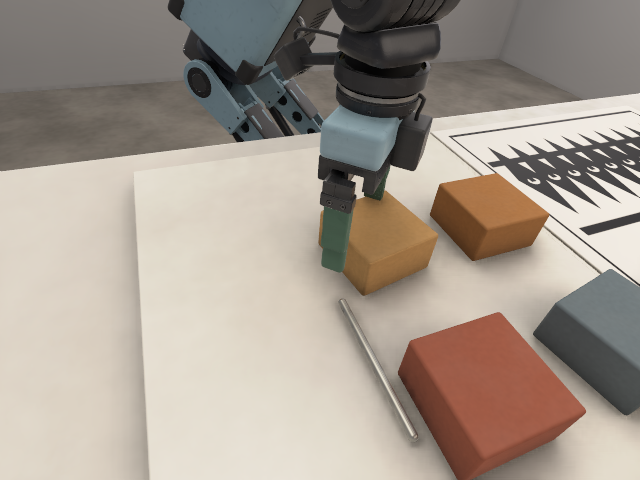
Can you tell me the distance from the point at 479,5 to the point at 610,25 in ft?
3.247

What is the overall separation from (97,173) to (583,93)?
352.2 centimetres

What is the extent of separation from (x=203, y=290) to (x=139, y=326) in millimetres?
70

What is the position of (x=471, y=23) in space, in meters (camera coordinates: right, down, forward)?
(1.304, -1.864, 3.295)

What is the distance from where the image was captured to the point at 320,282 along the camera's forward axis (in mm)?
398

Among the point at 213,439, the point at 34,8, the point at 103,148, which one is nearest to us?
the point at 213,439

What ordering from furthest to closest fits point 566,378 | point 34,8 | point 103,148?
point 34,8
point 103,148
point 566,378

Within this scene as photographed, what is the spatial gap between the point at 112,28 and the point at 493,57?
125.97 inches

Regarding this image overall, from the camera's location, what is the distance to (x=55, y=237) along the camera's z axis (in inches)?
18.01

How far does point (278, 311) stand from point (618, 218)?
47.6cm

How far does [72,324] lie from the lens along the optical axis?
1.217ft

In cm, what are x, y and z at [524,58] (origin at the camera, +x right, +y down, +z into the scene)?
(180.2, -159.9, 337.3)

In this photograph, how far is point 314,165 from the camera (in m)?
0.568

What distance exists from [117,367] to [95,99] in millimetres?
2647

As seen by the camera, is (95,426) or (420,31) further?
(95,426)

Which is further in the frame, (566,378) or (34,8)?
(34,8)

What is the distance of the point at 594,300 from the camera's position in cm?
33.6

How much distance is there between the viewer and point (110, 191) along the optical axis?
20.88 inches

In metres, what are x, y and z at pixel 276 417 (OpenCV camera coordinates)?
(-0.033, 0.136, 0.294)

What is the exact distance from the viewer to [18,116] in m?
2.214

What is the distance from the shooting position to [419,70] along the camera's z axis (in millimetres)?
282

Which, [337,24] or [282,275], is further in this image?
[337,24]

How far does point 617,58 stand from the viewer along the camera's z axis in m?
2.693
